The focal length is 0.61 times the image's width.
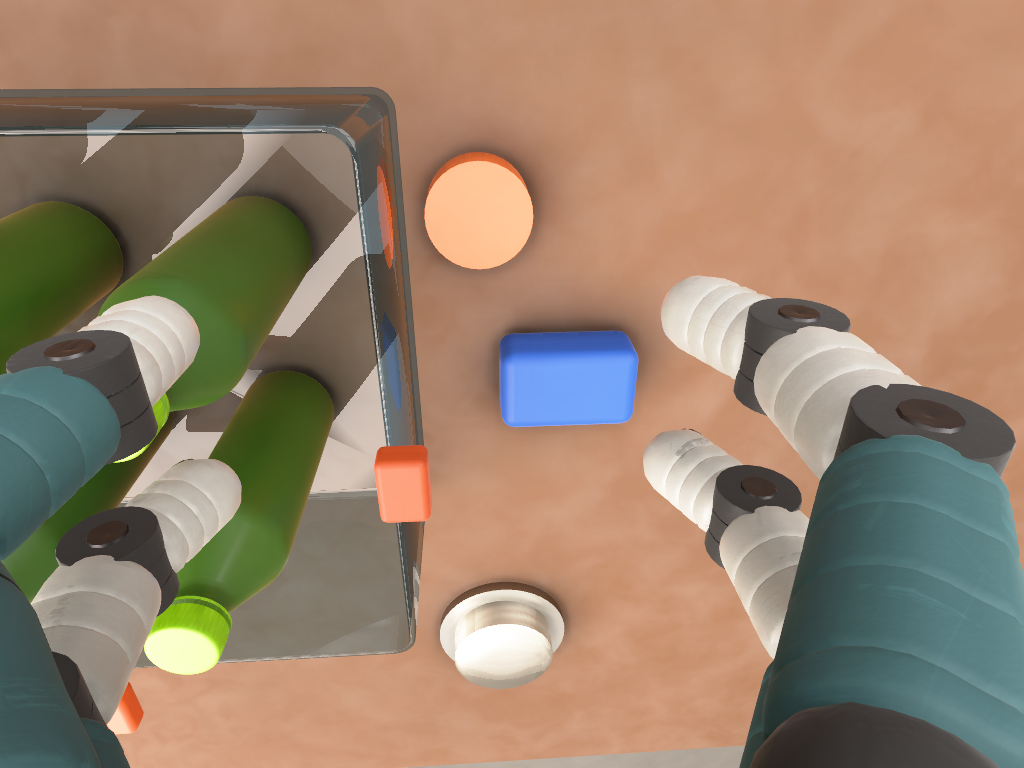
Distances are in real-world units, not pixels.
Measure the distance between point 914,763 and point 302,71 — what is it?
0.349 m

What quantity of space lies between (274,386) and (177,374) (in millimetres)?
266

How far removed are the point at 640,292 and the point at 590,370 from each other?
0.060 meters

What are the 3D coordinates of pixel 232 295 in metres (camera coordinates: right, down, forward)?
(-0.107, -0.034, 0.245)

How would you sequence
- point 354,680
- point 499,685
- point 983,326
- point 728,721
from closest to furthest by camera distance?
point 983,326 → point 499,685 → point 354,680 → point 728,721

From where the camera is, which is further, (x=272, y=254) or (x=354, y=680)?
(x=354, y=680)

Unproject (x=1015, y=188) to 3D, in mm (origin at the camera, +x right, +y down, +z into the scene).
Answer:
(288, -112, 365)

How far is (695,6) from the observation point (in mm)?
310

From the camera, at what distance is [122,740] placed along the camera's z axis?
56.3cm

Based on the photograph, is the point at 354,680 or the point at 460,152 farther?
the point at 354,680

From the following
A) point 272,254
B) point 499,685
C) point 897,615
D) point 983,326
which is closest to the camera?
point 897,615

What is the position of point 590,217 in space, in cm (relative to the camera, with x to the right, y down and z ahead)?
(4.4, -9.3, 35.8)

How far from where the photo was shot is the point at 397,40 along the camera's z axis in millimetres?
309

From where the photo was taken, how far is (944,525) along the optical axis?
2.36 inches

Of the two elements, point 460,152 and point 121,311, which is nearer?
point 121,311

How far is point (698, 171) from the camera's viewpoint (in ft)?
1.146

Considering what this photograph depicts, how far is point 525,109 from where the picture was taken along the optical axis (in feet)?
1.076

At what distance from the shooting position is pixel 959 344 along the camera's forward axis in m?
0.415

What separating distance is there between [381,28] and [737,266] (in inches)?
9.12

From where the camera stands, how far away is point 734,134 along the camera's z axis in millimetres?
341

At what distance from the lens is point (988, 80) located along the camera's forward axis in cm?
33.5

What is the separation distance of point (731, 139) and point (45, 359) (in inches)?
13.19

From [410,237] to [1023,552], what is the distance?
542 mm
